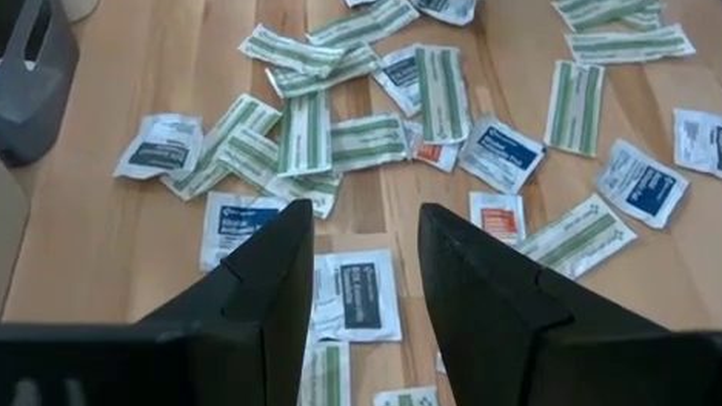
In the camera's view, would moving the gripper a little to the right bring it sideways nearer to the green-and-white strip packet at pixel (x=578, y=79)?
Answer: yes
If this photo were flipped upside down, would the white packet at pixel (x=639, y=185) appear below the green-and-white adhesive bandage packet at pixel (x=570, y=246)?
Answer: yes
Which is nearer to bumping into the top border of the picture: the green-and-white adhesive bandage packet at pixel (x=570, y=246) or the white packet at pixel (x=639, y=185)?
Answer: the white packet
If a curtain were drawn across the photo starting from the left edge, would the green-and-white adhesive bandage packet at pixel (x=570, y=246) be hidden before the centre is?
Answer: no
